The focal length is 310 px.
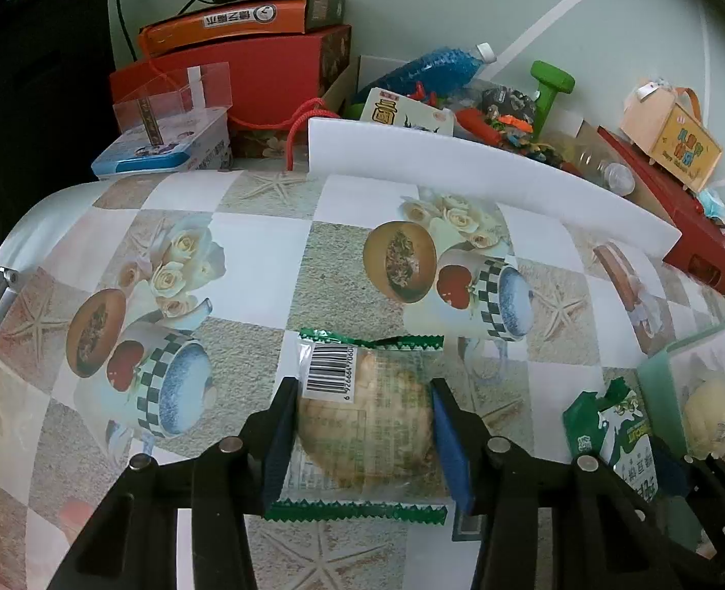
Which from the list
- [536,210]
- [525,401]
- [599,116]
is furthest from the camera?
[599,116]

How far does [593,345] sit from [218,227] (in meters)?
0.24

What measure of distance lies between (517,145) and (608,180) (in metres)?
0.13

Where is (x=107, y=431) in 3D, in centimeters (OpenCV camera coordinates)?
(-11.8, 6.1, 9.9)

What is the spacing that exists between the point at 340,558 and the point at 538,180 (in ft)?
0.90

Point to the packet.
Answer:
[618, 439]

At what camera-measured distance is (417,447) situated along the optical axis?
10.3 cm

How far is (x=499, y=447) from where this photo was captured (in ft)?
0.24

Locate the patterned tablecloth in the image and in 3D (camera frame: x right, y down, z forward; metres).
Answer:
[260, 271], at (-0.053, -0.012, 0.156)

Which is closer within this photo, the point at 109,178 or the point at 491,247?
the point at 491,247

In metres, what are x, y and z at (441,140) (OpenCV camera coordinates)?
(0.058, -0.114, 0.207)

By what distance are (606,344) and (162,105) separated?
15.69 inches

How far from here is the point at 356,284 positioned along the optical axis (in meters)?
0.16

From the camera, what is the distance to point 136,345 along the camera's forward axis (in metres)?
0.13

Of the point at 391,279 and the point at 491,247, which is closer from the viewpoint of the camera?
the point at 391,279

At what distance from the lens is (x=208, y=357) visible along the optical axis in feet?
0.42

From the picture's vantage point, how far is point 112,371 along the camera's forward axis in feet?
0.38

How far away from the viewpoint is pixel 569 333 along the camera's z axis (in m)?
0.16

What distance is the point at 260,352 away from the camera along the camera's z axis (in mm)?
133
